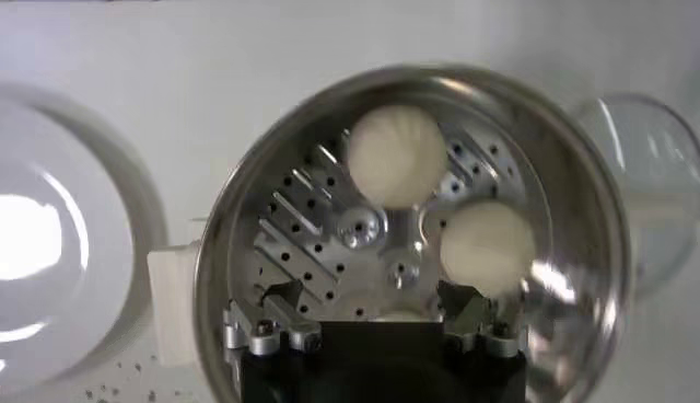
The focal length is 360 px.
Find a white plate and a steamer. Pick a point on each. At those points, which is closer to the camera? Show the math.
White plate: at (44, 251), depth ≈ 39.3 cm
Steamer: at (569, 251), depth ≈ 30.6 cm
Compare the depths: 30.6 < 39.3
Closer to the camera: steamer
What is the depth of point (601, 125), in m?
0.476
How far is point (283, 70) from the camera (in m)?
0.405
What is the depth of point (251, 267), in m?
0.286
